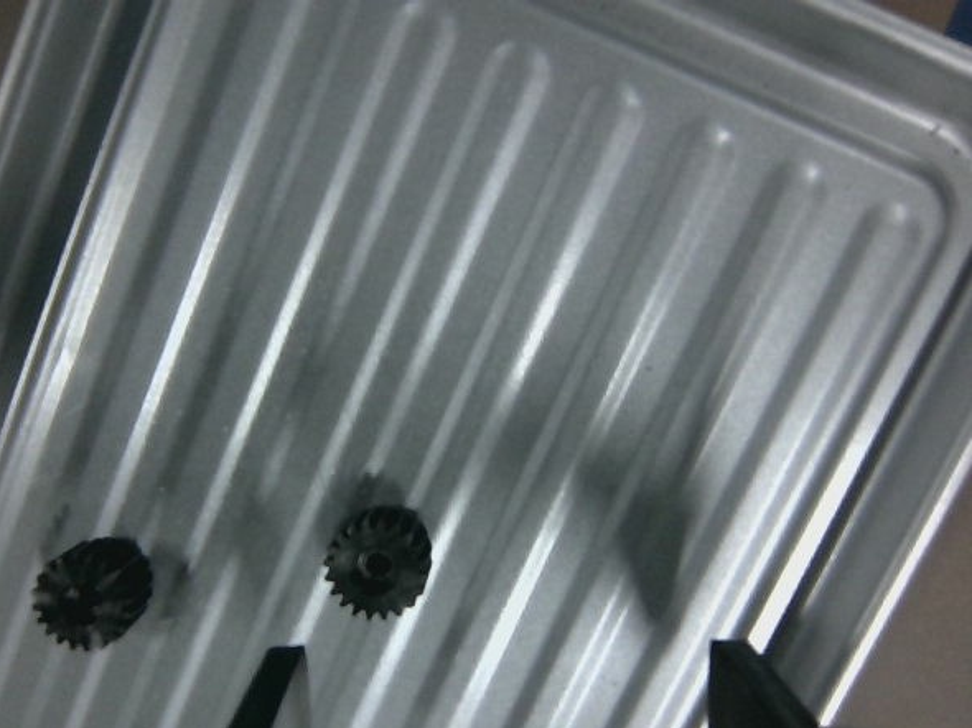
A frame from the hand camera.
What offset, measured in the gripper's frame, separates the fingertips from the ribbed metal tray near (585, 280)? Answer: Right: 1.7 cm / up: 8.1 cm / forward: 0.7 cm
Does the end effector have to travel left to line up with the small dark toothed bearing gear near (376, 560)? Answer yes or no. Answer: Yes
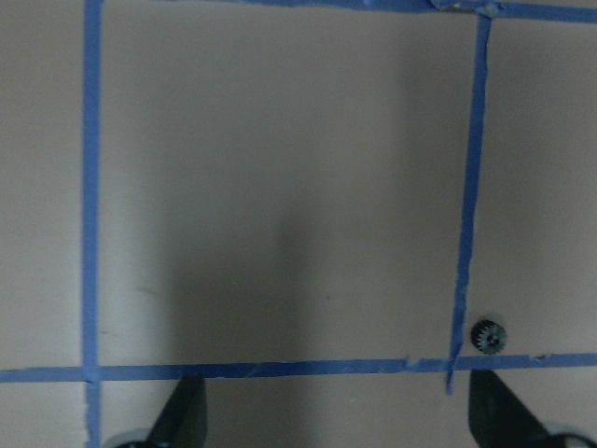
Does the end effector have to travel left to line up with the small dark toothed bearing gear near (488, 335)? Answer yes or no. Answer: No
